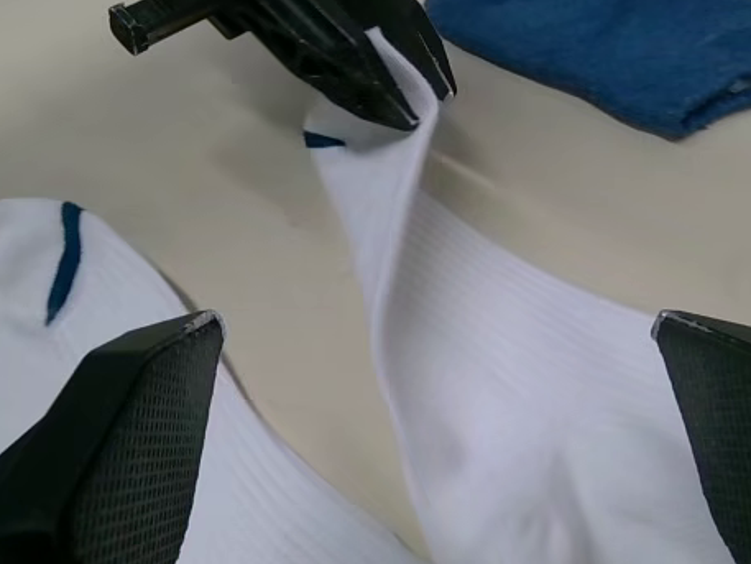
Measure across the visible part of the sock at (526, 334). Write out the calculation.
Real span ≈ 7.3 cm
Endpoints: (381, 385), (614, 304)
Apparent span = √((614 − 381)² + (385 − 304)²) = 247 px
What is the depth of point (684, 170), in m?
0.223
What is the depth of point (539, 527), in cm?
15.4
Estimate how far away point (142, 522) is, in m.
0.070
